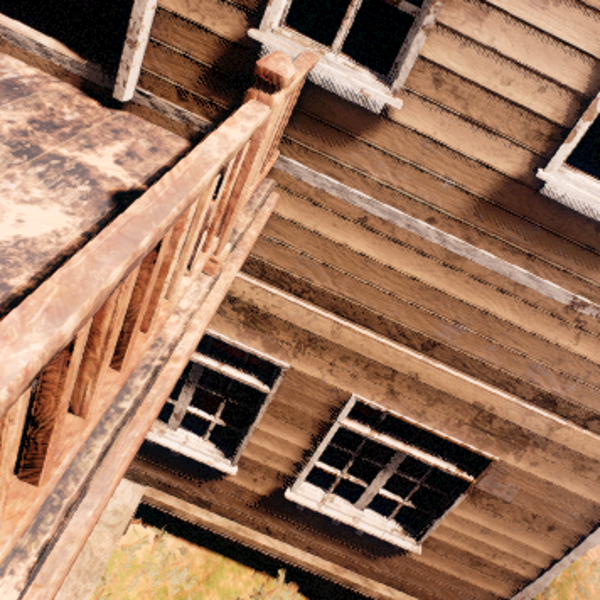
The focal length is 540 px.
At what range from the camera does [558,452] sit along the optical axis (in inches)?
185

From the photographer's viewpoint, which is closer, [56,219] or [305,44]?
[56,219]

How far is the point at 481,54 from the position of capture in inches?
118

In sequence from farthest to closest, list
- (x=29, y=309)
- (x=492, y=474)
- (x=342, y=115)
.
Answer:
(x=492, y=474) > (x=342, y=115) > (x=29, y=309)

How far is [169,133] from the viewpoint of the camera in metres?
3.65

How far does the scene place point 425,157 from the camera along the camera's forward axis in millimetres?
3425

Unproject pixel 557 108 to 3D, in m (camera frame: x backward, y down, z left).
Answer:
(-3.08, -1.18, -1.58)

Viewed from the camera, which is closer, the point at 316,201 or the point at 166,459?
the point at 316,201

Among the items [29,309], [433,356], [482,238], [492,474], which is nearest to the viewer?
[29,309]

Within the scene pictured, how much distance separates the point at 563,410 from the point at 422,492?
1766 mm

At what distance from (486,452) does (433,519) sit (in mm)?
1066

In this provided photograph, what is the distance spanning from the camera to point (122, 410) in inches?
79.9

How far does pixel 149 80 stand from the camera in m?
3.51

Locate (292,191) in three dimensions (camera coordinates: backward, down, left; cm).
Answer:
(-376, -79, 5)

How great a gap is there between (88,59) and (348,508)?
4.63 meters

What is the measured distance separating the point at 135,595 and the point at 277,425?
244 centimetres

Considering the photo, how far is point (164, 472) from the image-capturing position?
5.90 meters

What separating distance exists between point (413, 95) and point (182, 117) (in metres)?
1.56

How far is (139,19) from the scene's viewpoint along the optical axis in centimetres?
317

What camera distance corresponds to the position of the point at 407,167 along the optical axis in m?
3.50

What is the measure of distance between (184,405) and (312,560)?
2292 millimetres

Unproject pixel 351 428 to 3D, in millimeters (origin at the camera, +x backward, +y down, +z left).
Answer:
(-4950, 1094, -472)

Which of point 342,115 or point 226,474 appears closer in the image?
point 342,115
